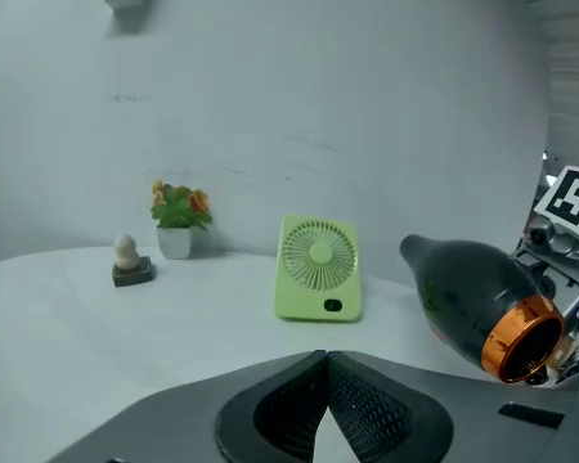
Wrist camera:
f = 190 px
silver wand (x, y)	not in frame
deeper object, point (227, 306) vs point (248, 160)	point (248, 160)
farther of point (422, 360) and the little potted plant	the little potted plant
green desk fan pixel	(319, 269)
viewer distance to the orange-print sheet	not found
